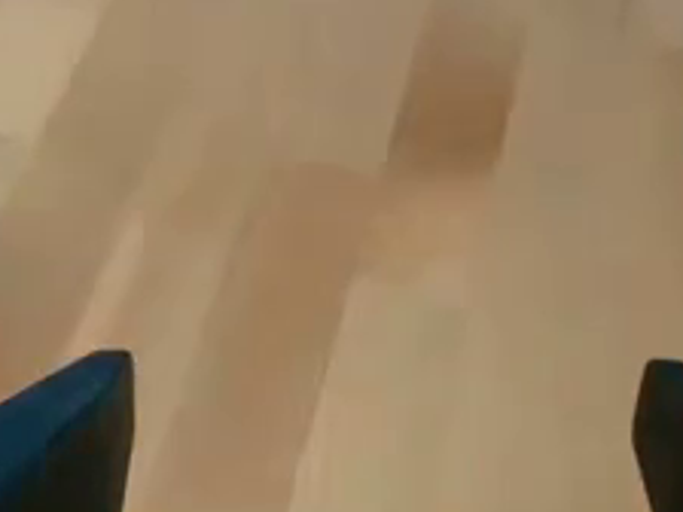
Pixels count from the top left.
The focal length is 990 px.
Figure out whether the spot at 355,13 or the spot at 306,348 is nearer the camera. The spot at 306,348 is nearer.
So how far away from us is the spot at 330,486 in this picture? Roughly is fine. Somewhere near 35 centimeters.
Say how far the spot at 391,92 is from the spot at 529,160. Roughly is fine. Just about 7 centimeters.
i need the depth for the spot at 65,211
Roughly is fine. Roughly 39 centimeters.
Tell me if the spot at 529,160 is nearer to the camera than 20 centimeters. No.
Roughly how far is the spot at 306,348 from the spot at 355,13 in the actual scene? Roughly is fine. Somewhere around 18 centimeters.
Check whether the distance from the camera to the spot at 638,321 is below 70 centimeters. Yes.
